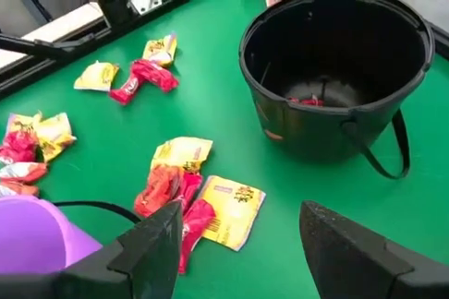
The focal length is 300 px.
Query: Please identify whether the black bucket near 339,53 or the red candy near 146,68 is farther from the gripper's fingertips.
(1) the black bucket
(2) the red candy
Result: (2)
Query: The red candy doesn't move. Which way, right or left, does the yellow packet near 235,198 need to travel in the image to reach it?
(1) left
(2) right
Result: (1)
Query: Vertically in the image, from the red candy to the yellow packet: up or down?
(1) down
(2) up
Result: (1)
